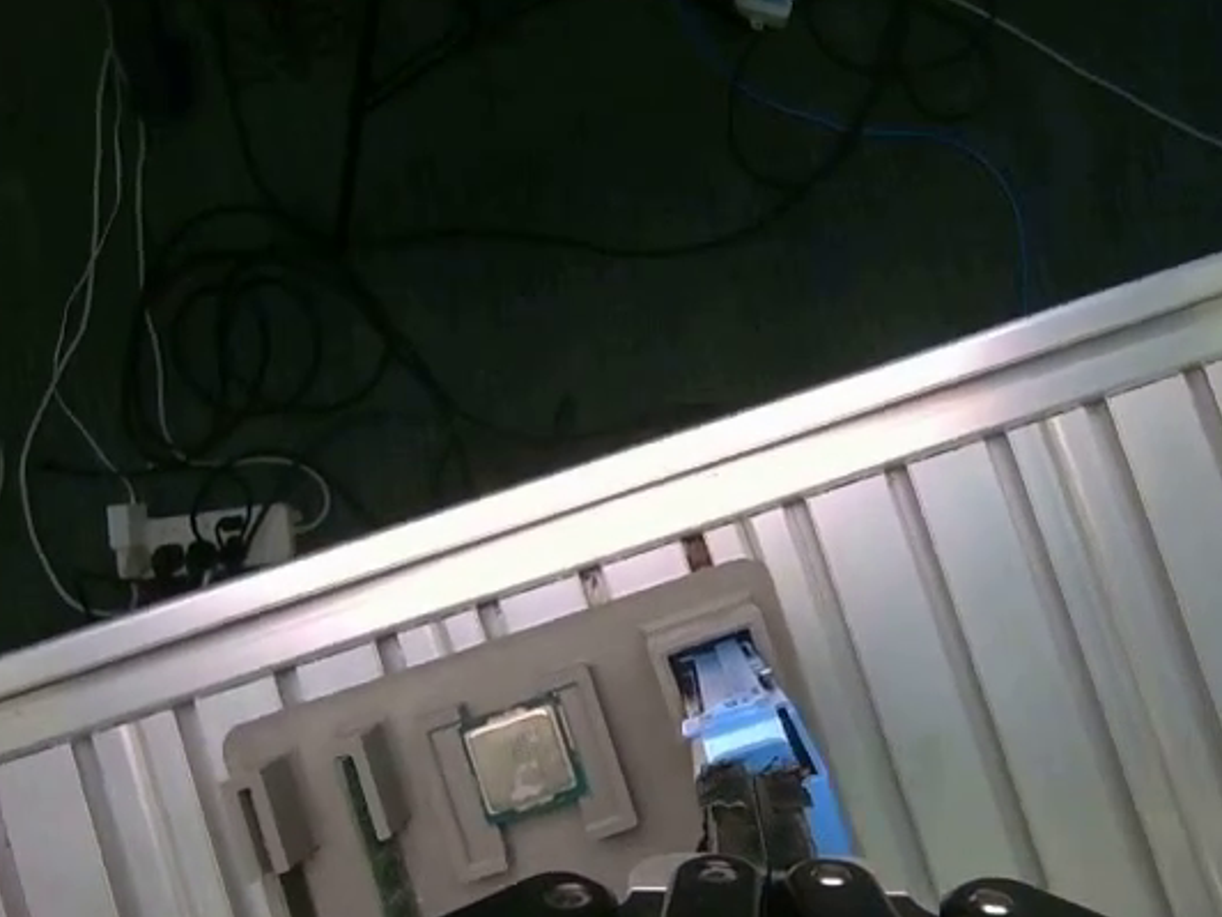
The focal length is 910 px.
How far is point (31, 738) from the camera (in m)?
0.330
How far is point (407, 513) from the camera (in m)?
1.156
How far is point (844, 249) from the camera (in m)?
1.168
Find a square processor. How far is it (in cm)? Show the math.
Location: (522, 754)
Edges: (509, 711), (539, 810)
Size in pixels = √((539 − 509)² + (810 − 711)²) = 103 px
True size ≈ 3.6 cm
Distance from the camera = focal length × true size ÷ size in pixels = 910 × 3.6 ÷ 103 = 31.8 cm
